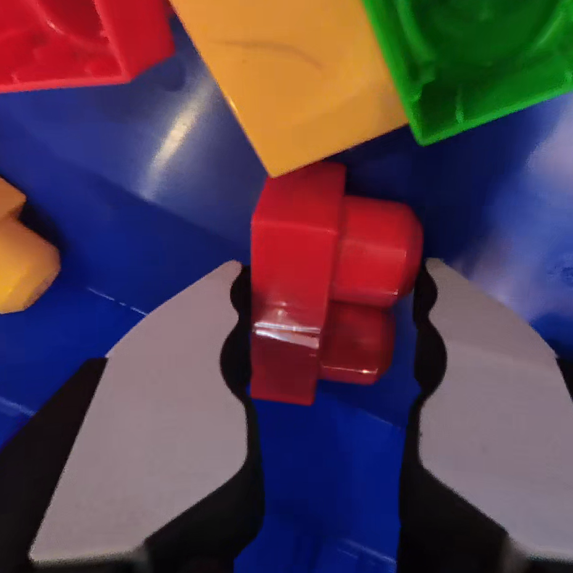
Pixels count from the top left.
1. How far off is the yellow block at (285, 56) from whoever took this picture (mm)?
87 millimeters
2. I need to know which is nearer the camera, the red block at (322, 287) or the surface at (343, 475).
the red block at (322, 287)
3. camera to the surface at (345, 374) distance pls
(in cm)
13.5 centimeters
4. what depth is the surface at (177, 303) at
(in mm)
109 millimeters
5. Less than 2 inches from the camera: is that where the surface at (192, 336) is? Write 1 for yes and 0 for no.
0
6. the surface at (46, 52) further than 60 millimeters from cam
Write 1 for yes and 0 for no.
1
